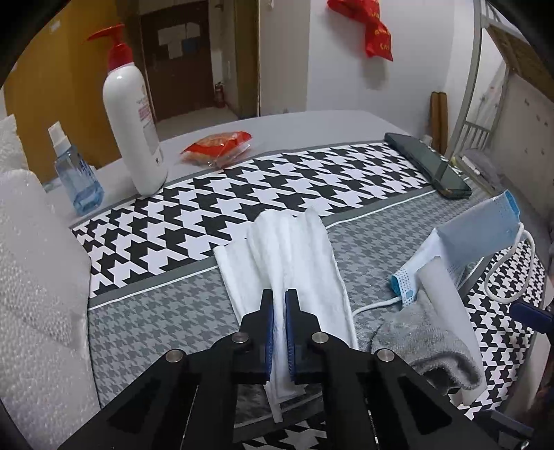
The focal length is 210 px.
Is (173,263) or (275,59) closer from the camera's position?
(173,263)

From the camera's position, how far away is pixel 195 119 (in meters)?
2.56

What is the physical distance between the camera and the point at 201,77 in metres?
2.51

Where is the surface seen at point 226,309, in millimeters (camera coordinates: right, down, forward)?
(-33, 44, 127)

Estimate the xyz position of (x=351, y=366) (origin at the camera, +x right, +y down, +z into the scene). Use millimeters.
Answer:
(25, 43, 61)

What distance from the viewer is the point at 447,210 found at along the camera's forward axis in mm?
192

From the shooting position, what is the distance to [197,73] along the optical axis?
7.976ft

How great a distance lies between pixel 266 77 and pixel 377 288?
6.022 ft

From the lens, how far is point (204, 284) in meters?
0.14

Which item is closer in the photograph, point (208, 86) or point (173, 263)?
point (173, 263)

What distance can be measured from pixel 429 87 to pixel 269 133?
2.00 m

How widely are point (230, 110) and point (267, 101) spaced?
62.09 inches

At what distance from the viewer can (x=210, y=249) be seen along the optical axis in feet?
0.51

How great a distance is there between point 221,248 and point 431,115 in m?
2.31

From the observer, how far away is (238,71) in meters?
1.89

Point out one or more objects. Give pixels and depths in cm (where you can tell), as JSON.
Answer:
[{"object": "houndstooth table cover", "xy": [180, 228], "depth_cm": 17.0}, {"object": "black phone", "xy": [429, 166], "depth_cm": 23.1}, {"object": "small blue spray bottle", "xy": [78, 177]}, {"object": "red snack packet", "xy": [218, 147], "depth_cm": 22.1}, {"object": "white foam block", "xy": [38, 277]}, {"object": "white pump bottle", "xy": [133, 114], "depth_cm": 13.6}]

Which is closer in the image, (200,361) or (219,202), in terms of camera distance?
(200,361)

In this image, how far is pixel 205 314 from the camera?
124mm
